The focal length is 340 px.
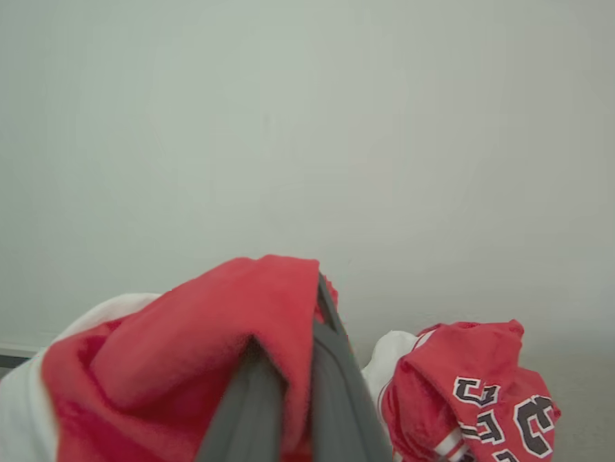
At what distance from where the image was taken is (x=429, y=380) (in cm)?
26.7

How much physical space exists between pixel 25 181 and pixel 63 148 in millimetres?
103

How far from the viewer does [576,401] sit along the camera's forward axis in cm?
63.7

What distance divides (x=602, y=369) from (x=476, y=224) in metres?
0.535

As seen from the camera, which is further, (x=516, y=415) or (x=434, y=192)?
(x=434, y=192)

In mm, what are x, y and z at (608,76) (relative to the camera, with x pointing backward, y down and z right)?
(-548, -253, 491)

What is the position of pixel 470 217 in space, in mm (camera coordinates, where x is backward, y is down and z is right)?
(-635, -26, 303)

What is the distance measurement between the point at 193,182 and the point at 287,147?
176mm

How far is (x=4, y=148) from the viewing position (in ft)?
1.847

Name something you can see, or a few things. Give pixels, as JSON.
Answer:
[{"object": "cloth", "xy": [173, 369]}]

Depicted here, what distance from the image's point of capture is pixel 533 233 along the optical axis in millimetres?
648

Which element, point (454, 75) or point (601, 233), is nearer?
point (454, 75)

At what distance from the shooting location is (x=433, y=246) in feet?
2.149

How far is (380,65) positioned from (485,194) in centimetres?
29.3

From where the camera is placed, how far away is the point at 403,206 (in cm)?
62.4

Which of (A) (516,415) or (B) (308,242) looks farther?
(B) (308,242)

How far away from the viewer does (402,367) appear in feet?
0.966

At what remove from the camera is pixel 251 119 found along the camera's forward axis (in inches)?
22.21
